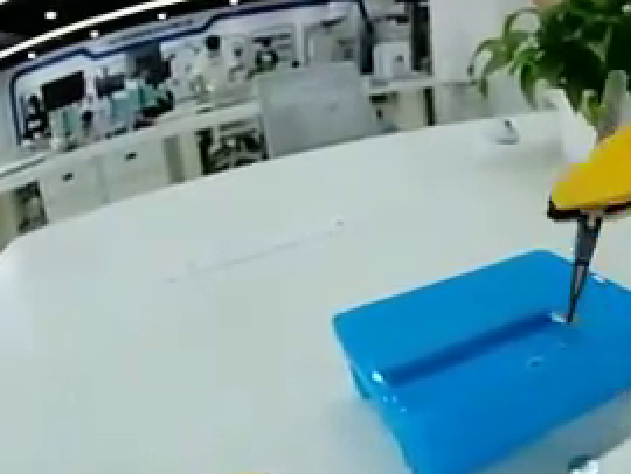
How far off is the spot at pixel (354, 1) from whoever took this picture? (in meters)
4.746 m, roughly.
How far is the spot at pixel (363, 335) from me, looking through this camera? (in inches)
About 12.1 in.
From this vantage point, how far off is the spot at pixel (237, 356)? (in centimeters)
39.0 cm.
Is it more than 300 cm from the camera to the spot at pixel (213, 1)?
yes
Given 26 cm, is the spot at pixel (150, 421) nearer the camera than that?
no
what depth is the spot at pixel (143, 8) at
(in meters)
I'd estimate 4.789 m.
